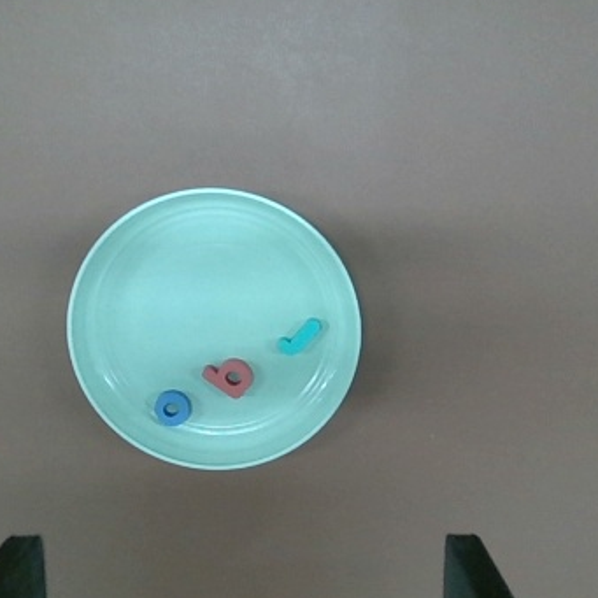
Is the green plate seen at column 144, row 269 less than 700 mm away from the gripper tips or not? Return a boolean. True
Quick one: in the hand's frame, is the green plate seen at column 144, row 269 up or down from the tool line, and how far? 52 mm up
